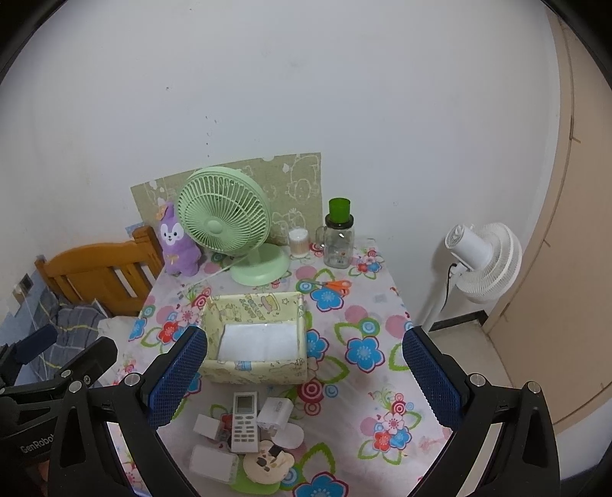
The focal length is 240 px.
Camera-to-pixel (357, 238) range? Roughly 74.6 cm from the viewpoint.
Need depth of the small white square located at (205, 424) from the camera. The depth is 30.9 cm.
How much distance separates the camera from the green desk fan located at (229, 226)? It's roughly 44.7 cm from the lens.
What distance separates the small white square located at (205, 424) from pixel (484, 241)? Roughly 86.9 cm in a straight line.
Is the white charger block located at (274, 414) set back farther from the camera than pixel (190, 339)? yes
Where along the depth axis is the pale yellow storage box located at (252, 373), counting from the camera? Maybe 34.9 cm.
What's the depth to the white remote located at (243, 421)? The white remote located at (243, 421) sits about 31.7 cm away.
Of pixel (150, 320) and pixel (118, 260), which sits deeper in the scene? Farther: pixel (118, 260)
